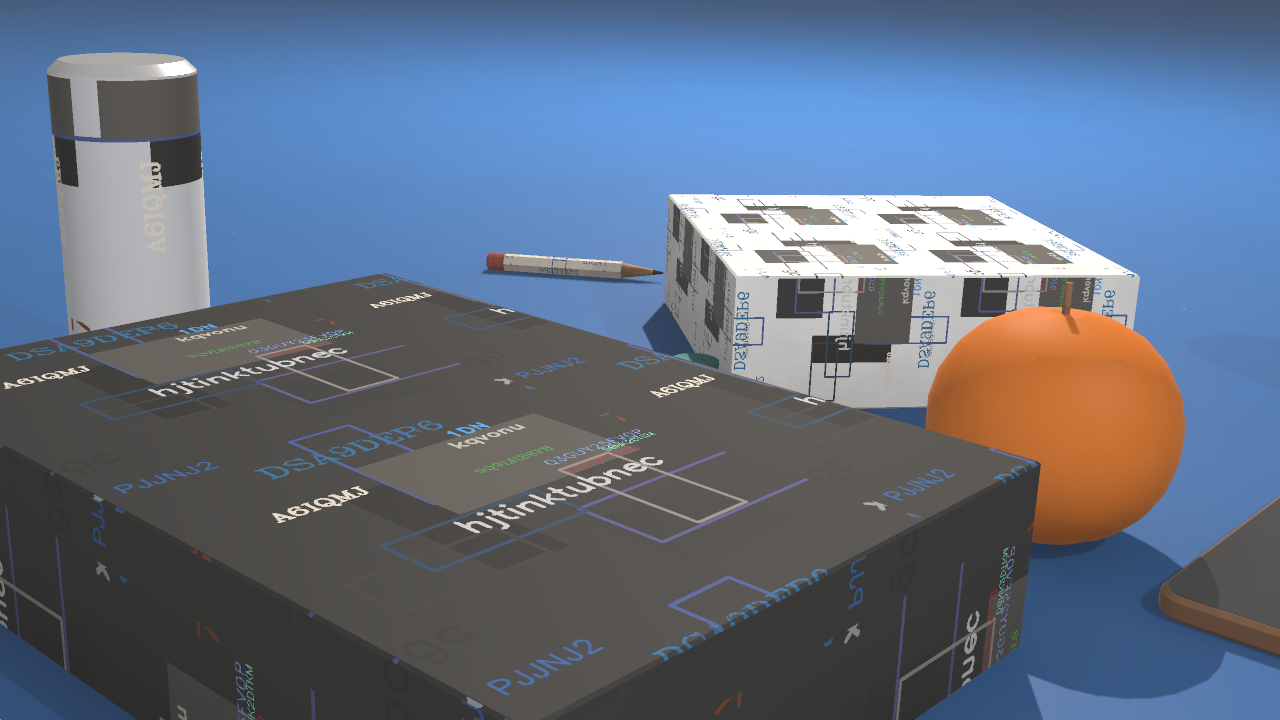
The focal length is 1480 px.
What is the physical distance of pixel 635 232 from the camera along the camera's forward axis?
0.920 m

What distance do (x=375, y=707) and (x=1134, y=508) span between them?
264mm

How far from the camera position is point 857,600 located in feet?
1.112

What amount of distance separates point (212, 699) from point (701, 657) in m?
0.117

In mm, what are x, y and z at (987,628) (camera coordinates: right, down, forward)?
(93, 72, 395)

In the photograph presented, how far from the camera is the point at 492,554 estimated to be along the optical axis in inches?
12.98

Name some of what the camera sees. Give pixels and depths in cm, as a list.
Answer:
- box (865, 285): 59.2 cm

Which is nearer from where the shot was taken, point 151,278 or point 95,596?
point 95,596

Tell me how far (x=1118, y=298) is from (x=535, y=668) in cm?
40.2

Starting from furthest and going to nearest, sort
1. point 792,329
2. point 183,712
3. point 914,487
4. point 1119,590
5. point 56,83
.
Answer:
point 792,329
point 56,83
point 1119,590
point 914,487
point 183,712

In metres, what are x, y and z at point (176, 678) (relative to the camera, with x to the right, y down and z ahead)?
(-0.108, 0.074, 0.344)

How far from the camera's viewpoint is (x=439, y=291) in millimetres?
547

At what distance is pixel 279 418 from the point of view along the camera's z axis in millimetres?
410

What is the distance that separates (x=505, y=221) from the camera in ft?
3.081

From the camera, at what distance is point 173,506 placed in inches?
13.76

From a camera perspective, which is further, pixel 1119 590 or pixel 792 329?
pixel 792 329

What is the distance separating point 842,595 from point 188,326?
261mm

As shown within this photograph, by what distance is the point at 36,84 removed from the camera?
59.16 inches
